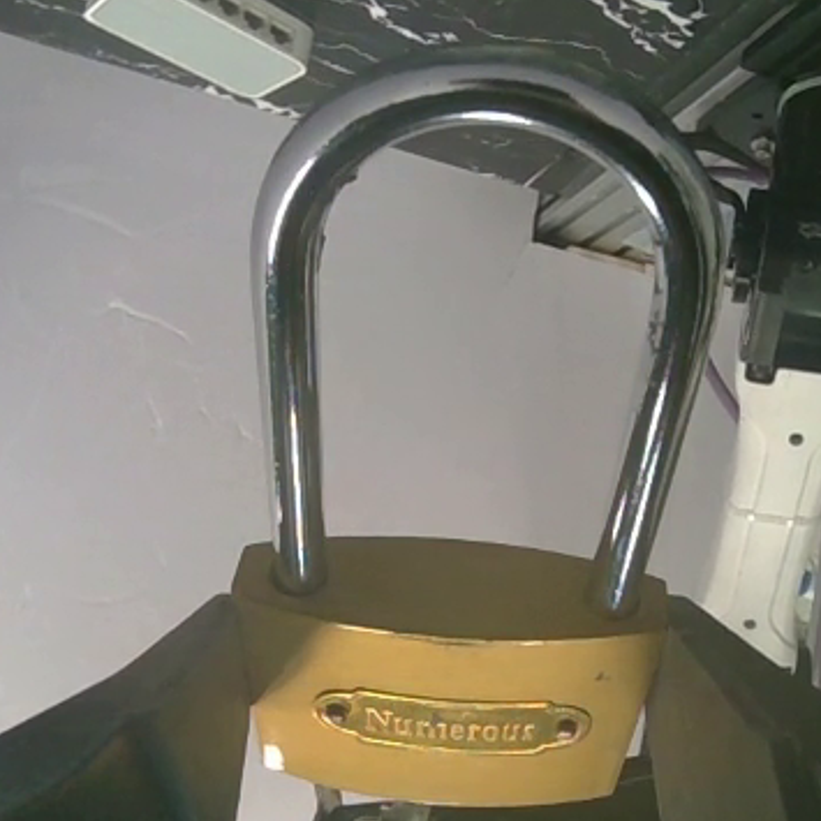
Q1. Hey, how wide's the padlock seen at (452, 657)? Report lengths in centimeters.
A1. 4.9 centimeters wide.

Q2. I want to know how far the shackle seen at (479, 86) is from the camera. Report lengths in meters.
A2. Depth: 0.091 meters.

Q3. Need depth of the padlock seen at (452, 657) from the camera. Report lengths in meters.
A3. That's 0.125 meters.

